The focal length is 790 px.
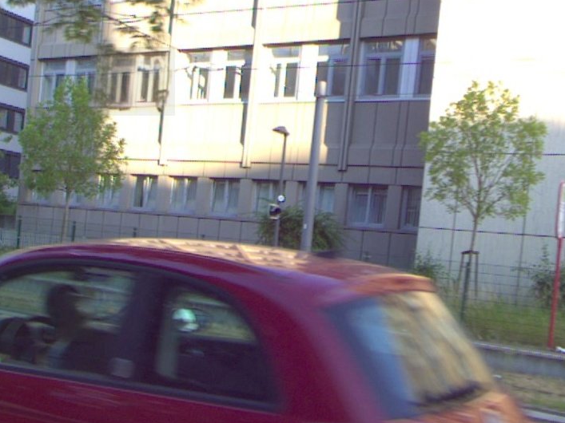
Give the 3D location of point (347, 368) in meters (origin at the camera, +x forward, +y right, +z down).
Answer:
(2.23, 0.19, 0.43)

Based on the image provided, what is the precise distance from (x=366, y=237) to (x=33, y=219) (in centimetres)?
1790

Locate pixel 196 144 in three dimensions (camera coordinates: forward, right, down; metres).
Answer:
(33.85, -3.65, -2.72)

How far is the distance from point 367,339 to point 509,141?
2263cm

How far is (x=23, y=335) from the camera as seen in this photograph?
287cm

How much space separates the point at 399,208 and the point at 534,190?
244 inches

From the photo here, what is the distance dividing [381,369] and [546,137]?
19104 mm

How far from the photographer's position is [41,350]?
335cm

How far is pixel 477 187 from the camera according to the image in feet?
79.7

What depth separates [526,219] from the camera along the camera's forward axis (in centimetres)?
2338

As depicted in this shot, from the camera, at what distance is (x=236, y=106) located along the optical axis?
33.1 meters

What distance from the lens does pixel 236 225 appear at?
3228cm

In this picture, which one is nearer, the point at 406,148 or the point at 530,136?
the point at 530,136

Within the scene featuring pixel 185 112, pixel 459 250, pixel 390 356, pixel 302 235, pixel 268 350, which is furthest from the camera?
pixel 185 112

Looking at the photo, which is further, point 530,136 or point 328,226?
point 328,226

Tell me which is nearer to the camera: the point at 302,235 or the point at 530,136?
the point at 530,136

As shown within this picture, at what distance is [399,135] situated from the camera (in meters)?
29.1

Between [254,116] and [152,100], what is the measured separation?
5.77 meters

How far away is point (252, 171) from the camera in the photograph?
32160mm

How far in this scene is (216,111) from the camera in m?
33.5

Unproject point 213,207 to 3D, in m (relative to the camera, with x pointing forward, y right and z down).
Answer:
(33.55, -2.93, -0.12)

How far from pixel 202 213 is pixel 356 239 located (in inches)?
287

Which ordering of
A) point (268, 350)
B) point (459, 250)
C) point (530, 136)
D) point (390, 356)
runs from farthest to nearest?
point (459, 250), point (530, 136), point (390, 356), point (268, 350)
